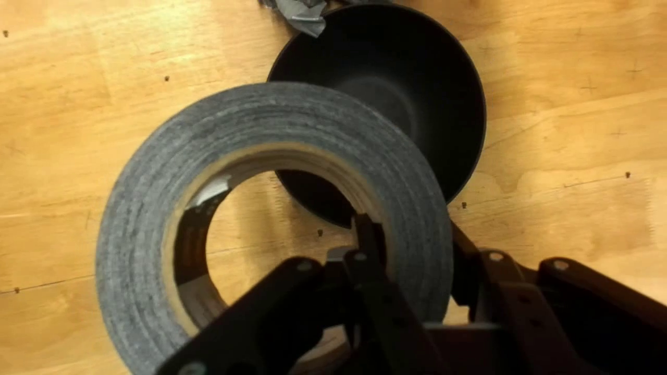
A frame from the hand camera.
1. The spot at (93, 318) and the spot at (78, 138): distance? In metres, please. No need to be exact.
The distance is about 0.17 m.
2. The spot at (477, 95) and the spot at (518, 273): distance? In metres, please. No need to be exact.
The distance is about 0.21 m.
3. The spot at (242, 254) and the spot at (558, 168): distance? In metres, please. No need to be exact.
The distance is about 0.31 m.
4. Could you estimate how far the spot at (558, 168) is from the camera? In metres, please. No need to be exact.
Maybe 0.37 m.
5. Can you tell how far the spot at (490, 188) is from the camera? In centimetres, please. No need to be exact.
Depth: 36 cm.
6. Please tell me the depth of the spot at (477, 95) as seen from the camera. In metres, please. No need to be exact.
Close to 0.29 m.
